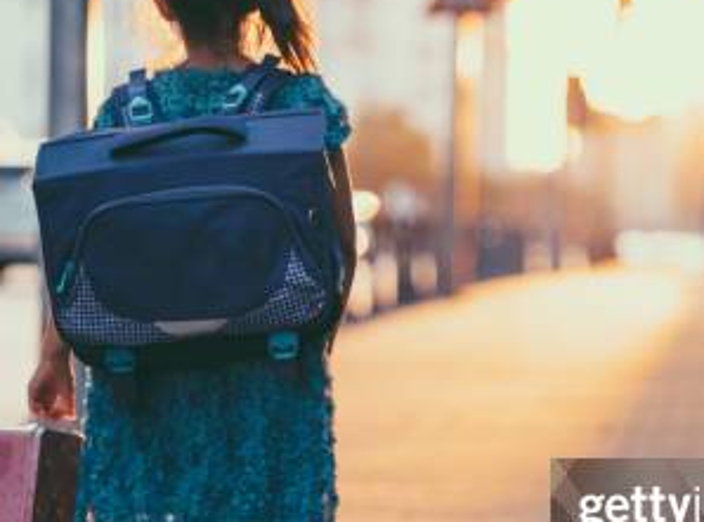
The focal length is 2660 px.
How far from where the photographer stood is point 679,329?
2597cm

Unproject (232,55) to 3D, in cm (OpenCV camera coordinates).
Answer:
(-22, -39, 503)

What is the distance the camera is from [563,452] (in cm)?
1216

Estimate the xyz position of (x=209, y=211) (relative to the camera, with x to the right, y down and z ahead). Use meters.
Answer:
(-0.25, -0.09, 4.70)

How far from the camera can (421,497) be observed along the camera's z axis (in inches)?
402

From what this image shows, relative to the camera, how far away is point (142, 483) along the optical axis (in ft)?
16.1

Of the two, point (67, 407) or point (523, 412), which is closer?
point (67, 407)

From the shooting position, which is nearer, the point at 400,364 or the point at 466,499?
the point at 466,499

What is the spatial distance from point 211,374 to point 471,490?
568 cm

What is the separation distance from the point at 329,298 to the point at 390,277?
37.1 meters

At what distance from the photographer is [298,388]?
4905 mm

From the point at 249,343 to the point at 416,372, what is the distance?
13.3m

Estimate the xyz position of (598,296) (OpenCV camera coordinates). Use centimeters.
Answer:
(348, 50, 3746)

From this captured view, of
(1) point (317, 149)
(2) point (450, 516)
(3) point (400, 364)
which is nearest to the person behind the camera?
(1) point (317, 149)

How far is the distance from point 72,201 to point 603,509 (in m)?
4.61

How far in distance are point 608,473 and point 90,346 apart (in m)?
6.10

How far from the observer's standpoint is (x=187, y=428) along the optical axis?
4.90 meters

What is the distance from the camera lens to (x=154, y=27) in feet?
16.8

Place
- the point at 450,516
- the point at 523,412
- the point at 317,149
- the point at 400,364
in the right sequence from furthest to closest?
the point at 400,364 → the point at 523,412 → the point at 450,516 → the point at 317,149

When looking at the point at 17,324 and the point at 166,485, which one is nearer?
the point at 166,485

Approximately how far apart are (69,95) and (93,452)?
598 centimetres

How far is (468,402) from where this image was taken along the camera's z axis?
1529 centimetres

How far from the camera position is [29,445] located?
16.7 feet
